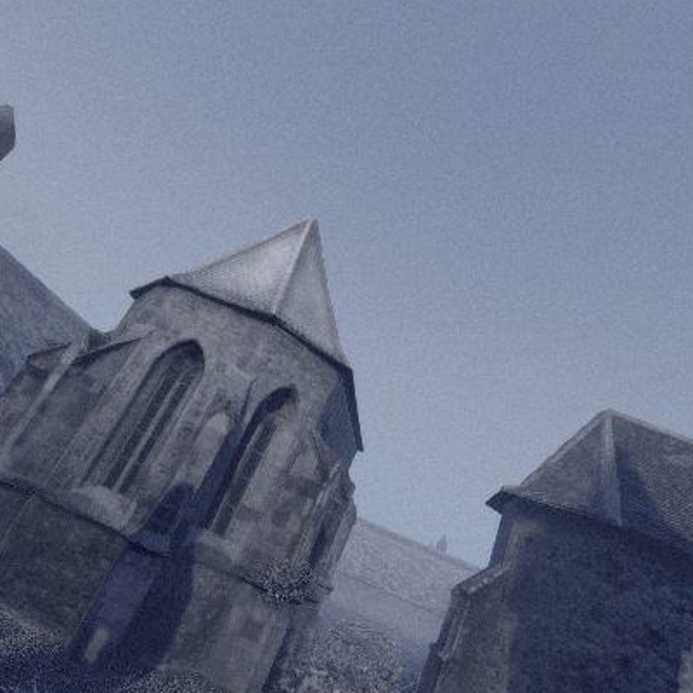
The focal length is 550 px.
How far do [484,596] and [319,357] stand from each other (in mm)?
9195

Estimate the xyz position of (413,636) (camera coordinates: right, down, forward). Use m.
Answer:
(7.50, 29.62, 62.38)

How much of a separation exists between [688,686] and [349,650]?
1636 cm

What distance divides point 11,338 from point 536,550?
804 inches

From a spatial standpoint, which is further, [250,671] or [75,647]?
[250,671]

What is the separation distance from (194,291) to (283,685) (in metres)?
10.0

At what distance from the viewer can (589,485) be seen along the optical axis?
1783 cm

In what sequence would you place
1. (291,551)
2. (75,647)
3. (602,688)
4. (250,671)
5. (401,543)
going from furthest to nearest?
(401,543)
(602,688)
(291,551)
(250,671)
(75,647)

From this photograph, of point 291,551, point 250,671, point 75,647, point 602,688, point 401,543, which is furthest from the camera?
point 401,543

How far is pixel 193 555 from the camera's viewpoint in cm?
1292

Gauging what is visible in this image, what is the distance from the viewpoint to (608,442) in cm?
1925

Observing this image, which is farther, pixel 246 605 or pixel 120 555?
pixel 246 605

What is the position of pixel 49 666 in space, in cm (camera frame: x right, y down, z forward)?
(-462, 495, 1030)

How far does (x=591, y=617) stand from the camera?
15809mm

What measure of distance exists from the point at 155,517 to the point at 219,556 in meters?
2.46

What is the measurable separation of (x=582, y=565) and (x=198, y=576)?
1073cm

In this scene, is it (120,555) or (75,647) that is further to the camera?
(120,555)

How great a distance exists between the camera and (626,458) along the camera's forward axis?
18686mm

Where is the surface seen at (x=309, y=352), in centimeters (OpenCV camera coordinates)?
(-87, 6, 1469)

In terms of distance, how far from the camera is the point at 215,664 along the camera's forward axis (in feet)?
42.6

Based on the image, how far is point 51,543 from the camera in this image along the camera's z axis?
40.5 ft

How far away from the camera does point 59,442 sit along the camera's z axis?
508 inches

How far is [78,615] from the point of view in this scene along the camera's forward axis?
1207 centimetres
